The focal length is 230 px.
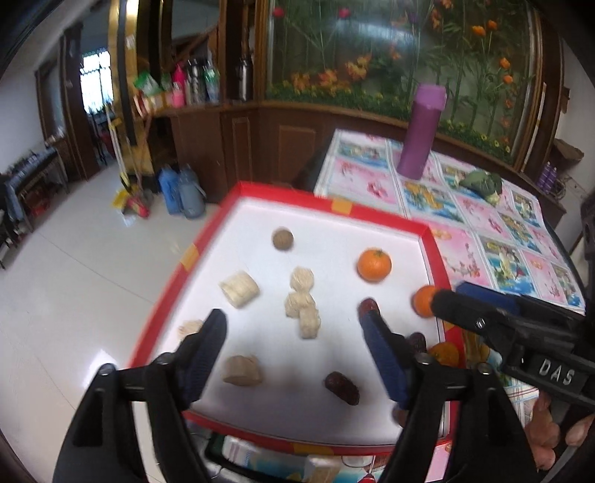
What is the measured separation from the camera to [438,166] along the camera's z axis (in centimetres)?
50.9

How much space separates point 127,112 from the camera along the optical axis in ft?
4.022

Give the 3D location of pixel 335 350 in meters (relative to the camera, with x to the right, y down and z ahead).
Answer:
(0.033, 0.082, 0.174)

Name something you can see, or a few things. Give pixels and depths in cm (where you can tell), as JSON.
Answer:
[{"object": "beige block", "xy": [309, 323], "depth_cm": 16.8}, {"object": "red-rimmed white tray", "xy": [372, 214], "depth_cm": 28.3}, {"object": "tiled floor", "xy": [74, 279]}]

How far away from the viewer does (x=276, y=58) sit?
1027 millimetres

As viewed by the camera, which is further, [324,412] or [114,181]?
[114,181]

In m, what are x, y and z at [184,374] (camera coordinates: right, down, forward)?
(-0.038, 0.042, 0.064)

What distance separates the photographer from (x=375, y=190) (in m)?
0.392

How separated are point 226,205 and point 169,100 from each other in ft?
5.459

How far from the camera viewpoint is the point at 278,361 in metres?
0.164

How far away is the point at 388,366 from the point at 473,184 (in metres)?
0.600

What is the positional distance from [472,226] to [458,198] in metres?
0.109

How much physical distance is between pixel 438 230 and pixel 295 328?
0.288 m

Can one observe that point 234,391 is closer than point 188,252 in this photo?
Yes

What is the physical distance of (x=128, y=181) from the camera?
5.416 feet

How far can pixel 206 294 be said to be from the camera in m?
0.199

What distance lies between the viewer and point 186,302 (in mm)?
189

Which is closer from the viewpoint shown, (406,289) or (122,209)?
(406,289)
